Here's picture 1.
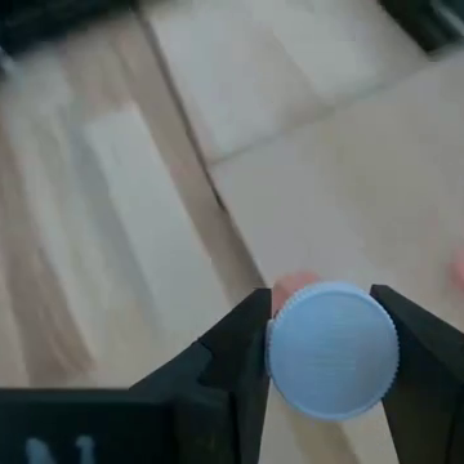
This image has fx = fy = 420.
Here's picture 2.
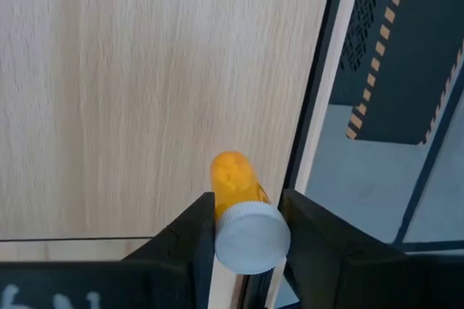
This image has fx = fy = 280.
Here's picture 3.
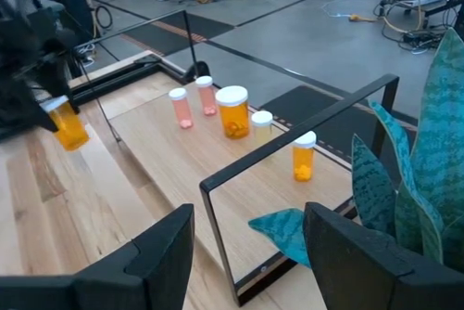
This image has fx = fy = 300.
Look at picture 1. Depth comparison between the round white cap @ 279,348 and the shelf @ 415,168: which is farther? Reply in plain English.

The shelf, I'd say.

